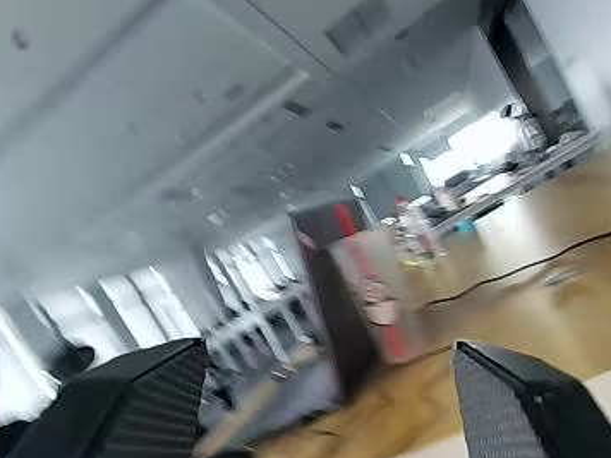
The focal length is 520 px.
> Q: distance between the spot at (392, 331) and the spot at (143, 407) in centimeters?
Approx. 54.8 centimeters
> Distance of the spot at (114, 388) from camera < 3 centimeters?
No
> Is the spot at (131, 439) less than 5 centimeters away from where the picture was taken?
No
